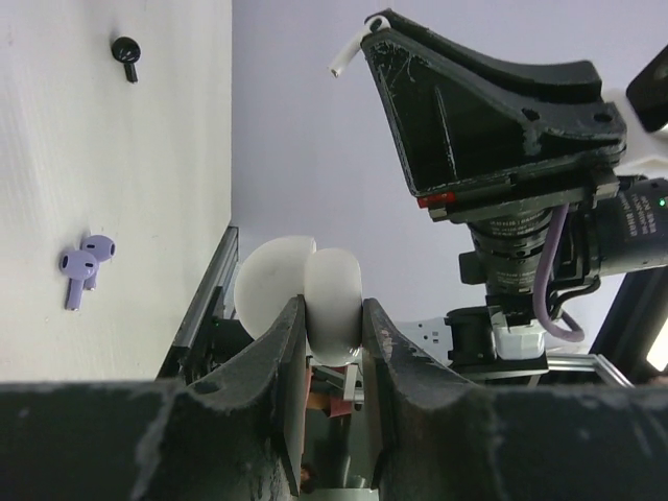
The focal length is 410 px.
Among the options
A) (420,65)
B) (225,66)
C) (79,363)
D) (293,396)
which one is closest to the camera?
(293,396)

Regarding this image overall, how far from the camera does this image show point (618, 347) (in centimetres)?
218.7

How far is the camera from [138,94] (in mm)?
286

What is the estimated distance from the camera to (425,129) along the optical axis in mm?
197

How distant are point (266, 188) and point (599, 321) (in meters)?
0.865

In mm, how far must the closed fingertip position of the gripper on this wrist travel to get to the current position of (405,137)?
97

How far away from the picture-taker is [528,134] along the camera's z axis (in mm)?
185

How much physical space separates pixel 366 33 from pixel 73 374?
233 mm

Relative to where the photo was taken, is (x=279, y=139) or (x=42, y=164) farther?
(x=279, y=139)

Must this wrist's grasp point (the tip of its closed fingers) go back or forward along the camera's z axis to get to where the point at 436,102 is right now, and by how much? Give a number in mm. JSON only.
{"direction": "forward", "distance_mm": 37}

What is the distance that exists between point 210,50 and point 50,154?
0.367 meters

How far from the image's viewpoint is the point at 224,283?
694 mm

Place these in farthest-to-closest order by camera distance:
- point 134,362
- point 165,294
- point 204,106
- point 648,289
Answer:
1. point 648,289
2. point 204,106
3. point 165,294
4. point 134,362

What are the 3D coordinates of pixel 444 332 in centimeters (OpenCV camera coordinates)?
(13.6, 10.9, 53.5)

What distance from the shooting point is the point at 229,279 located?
28.77 inches

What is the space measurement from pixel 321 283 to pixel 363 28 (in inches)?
4.47

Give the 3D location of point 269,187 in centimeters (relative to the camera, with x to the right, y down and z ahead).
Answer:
(-13.9, -12.3, 80.2)

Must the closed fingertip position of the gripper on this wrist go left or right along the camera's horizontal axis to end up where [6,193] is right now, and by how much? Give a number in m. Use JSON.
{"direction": "left", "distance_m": 0.133}

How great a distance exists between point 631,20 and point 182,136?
79.4cm

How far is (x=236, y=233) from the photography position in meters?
0.790

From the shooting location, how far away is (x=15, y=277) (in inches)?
6.72

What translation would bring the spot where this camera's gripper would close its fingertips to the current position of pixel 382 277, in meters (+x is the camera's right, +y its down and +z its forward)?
(0.095, 0.041, 0.748)

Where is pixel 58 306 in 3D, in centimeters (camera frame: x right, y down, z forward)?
(-14.4, 2.9, 20.6)

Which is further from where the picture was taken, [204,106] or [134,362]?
[204,106]

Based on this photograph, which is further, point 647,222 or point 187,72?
point 187,72

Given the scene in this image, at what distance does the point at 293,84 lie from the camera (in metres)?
0.724

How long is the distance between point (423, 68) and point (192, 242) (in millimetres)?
376
